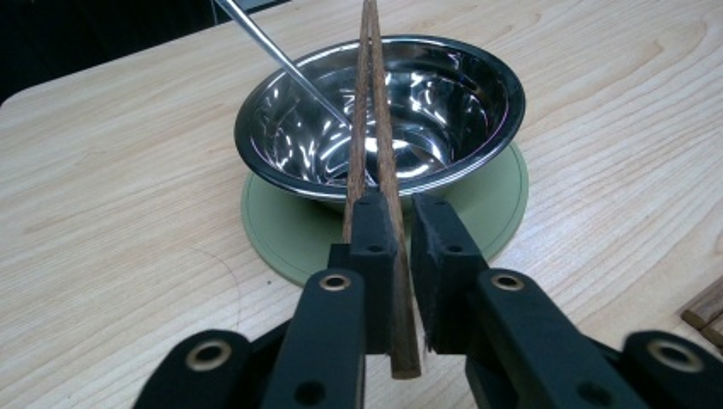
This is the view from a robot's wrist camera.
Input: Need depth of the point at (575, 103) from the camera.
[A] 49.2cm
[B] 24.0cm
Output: [B] 24.0cm
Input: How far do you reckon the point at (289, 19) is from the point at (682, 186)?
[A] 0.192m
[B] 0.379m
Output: [B] 0.379m
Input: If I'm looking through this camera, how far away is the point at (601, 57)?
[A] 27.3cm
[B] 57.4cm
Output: [A] 27.3cm
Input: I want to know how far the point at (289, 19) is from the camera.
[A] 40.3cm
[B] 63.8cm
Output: [A] 40.3cm
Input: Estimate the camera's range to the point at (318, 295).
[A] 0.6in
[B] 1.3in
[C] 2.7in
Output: [C] 2.7in
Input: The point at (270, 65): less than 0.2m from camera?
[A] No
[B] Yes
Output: [A] No
